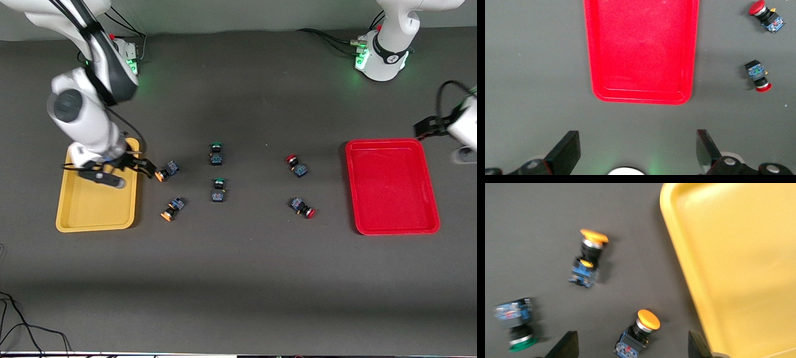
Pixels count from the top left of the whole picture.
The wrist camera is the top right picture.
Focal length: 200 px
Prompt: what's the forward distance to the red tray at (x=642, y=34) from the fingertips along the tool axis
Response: 35.2 cm

